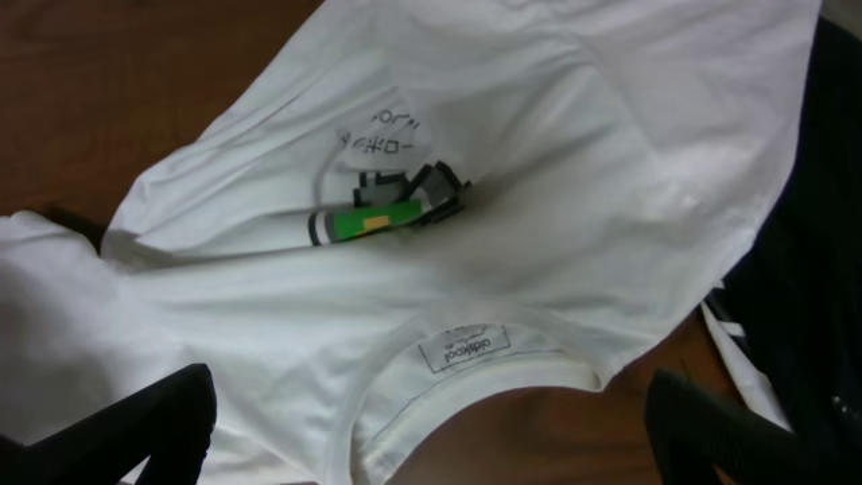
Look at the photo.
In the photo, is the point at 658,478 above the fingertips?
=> no
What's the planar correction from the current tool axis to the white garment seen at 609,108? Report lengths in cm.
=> right by 13.1 centimetres, up by 2.7 centimetres
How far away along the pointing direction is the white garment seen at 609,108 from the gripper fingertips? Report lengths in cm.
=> 25.6 centimetres
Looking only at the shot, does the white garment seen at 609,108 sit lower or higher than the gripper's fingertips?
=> higher
